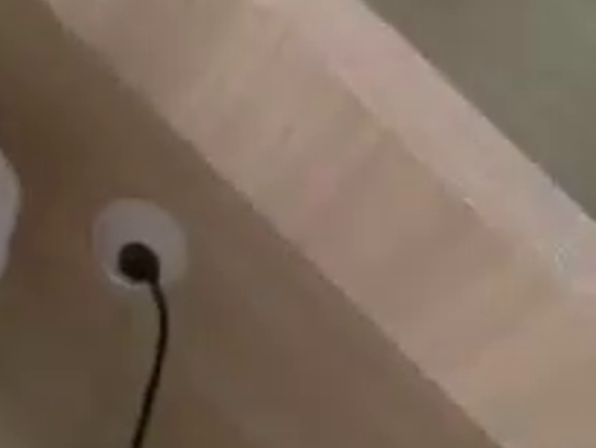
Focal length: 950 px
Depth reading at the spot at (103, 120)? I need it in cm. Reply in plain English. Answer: The spot at (103, 120) sits 54 cm from the camera.
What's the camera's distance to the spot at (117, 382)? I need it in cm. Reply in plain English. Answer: From where the picture was taken, the spot at (117, 382) is about 48 cm away.
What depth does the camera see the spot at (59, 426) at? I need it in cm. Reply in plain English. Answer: Along the camera's viewing axis, the spot at (59, 426) is 45 cm out.
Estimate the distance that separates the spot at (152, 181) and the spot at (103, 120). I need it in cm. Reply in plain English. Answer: Between the spot at (152, 181) and the spot at (103, 120), the distance is 4 cm.
